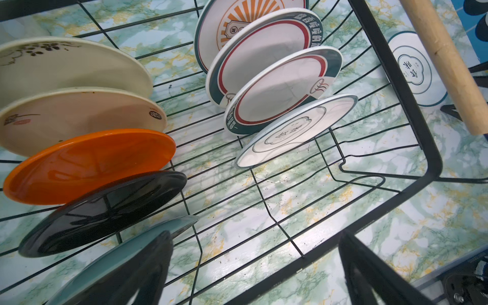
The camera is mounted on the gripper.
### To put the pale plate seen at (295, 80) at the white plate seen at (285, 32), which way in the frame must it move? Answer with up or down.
up

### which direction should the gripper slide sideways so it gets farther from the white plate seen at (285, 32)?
left

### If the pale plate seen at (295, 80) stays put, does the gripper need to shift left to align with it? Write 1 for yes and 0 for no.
0

